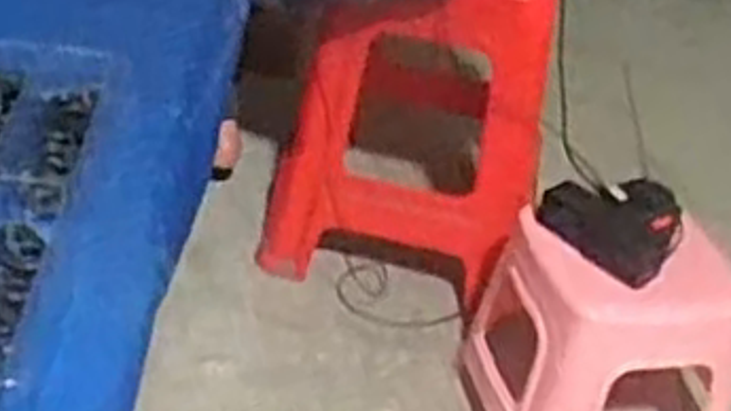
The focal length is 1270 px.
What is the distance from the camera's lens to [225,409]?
1696 mm

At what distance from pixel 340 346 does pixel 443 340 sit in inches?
6.02

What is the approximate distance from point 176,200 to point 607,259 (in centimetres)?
88.4

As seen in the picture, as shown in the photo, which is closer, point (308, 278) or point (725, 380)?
point (725, 380)

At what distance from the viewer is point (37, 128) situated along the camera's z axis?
807 mm

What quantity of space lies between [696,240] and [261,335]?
611mm

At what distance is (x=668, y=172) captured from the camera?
8.080 ft

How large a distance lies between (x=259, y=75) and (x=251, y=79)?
0.058ft

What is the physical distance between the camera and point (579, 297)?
1.55 meters

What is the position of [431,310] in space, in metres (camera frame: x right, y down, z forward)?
(0.097, 0.155, 1.897)

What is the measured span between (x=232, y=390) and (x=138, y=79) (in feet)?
2.95

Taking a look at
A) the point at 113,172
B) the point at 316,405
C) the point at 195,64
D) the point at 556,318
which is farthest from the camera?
the point at 316,405

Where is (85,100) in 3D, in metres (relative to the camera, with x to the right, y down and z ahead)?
(-0.189, -0.071, 0.846)

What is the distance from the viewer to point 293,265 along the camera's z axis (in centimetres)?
188.9

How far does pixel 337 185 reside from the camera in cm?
178.6

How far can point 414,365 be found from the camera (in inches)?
71.46

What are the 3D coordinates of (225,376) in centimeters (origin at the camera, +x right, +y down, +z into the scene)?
(-19.2, 23.3, 173.9)

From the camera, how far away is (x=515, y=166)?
70.84 inches

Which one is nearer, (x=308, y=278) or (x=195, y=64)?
(x=195, y=64)

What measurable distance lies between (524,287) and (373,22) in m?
0.40

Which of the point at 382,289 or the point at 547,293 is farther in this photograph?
the point at 382,289

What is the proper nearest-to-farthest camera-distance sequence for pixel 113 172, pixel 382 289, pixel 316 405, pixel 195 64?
pixel 113 172 < pixel 195 64 < pixel 316 405 < pixel 382 289

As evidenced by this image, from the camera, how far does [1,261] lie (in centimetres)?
69.6
